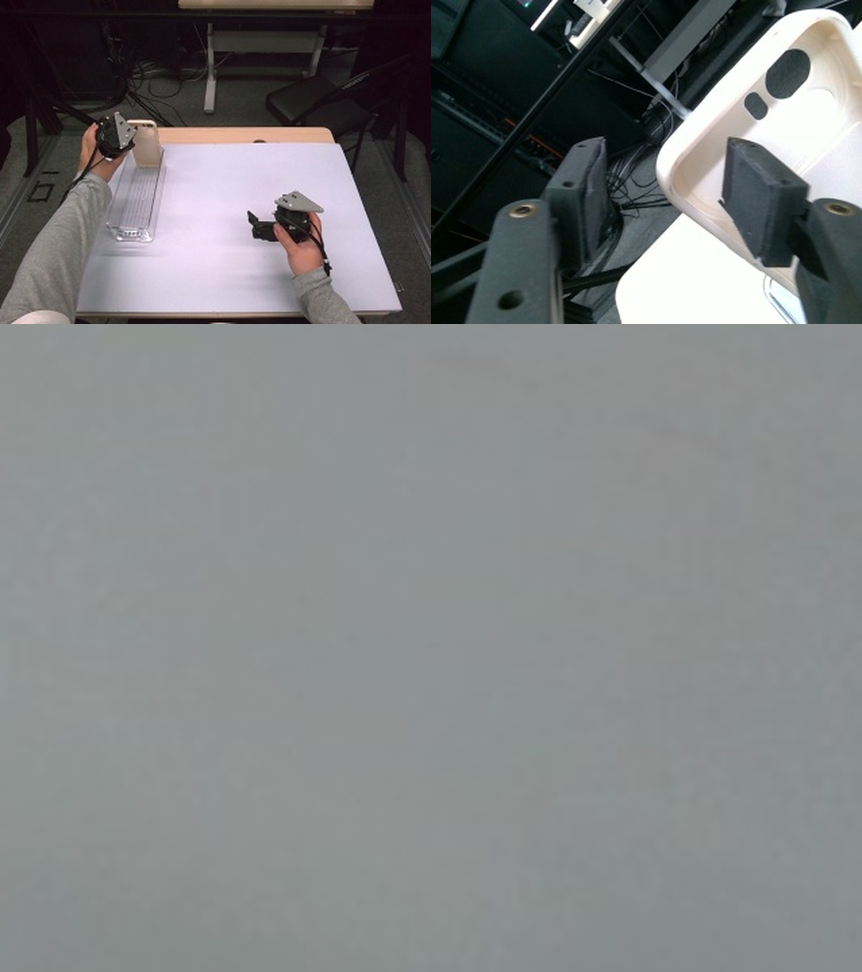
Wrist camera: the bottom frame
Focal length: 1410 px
Relative to the camera, the point at (x=256, y=546) is deeper than the point at (x=767, y=942) by 5.5 cm.
Depth comparison of the point at (x=508, y=684) and the point at (x=282, y=340): the farther is the point at (x=282, y=340).
Between the point at (x=767, y=942) and the point at (x=282, y=340), the distance is 16.4 cm.
The distance from the camera to the point at (x=728, y=502) comes out to 26.0 cm.
The distance from the camera to the point at (x=431, y=559) comes out to 24.9 cm.
The distance separating the point at (x=787, y=515) and the point at (x=256, y=546) is roughly 9.7 cm.
